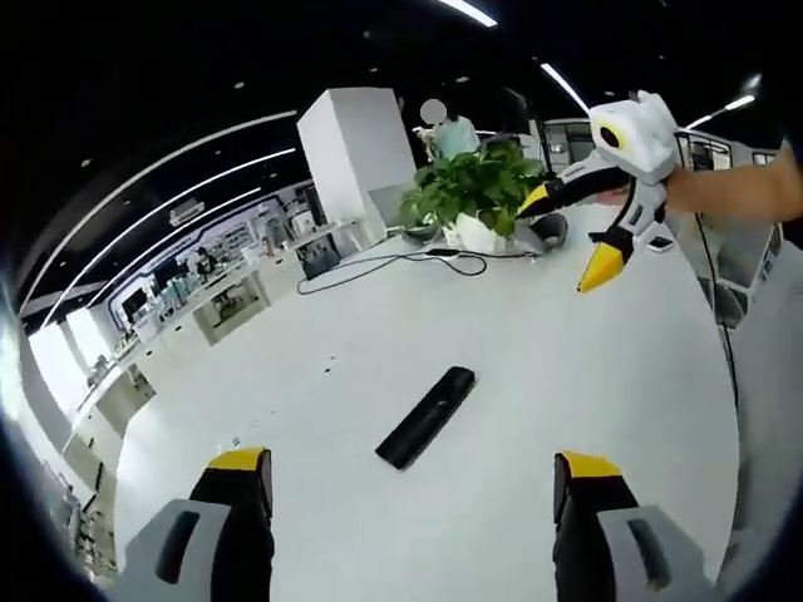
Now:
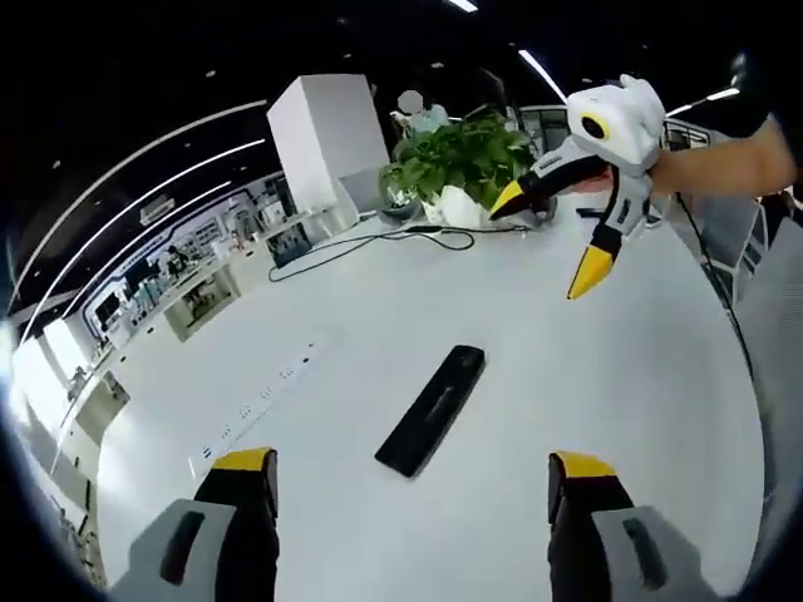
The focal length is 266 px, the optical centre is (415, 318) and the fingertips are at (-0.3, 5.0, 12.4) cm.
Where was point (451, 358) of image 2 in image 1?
[446, 376]
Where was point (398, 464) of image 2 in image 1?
[392, 458]
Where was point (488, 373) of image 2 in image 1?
[477, 391]
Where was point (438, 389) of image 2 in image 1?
[433, 401]
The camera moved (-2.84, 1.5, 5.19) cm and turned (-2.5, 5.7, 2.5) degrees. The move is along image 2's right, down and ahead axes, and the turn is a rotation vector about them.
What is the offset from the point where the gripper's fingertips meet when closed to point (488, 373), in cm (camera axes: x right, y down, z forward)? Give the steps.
Match in image 1: (477, 391)
Lens distortion: small
Without the rotation = (477, 391) rotated by (2.5, -5.7, -2.5) degrees = (452, 375)
Disparity in x = 452 - 488 = -36 px
Pixels from centre = 452 - 415 = 37 px
Depth = (focal length * move right - pixels from centre * move ahead) / disparity = (266 * (-2.84) - 37 * 5.19) / (-36) = (-755.44 - 192.03) / (-36) = -947.47 / (-36) = 26.3 cm
Right of the camera ~ 7.5 cm
Down from the camera ~ 5.6 cm
From the fingertips = (right, down, depth) - fingertips = (7.5, 5.6, 26.3) - (-0.3, 5.0, 12.4) = (7.8, 0.6, 13.9) cm
Between the fingers? no
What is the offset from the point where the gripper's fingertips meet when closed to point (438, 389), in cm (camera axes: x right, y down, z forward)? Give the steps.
Match in image 1: (433, 401)
Lens distortion: small
Without the rotation = (433, 401) rotated by (2.5, -5.7, -2.5) degrees = (410, 388)
Disparity in x = 410 - 438 = -28 px
Pixels from centre = 410 - 415 = -5 px
Depth = (focal length * move right - pixels from centre * move ahead) / disparity = (266 * (-2.84) - (-5) * 5.19) / (-28) = (-755.44 - (-25.95)) / (-28) = -729.49 / (-28) = 26.1 cm
Right of the camera ~ 2.3 cm
Down from the camera ~ 7.1 cm
From the fingertips = (right, down, depth) - fingertips = (2.3, 7.1, 26.1) - (-0.3, 5.0, 12.4) = (2.6, 2.1, 13.7) cm
Between the fingers? no
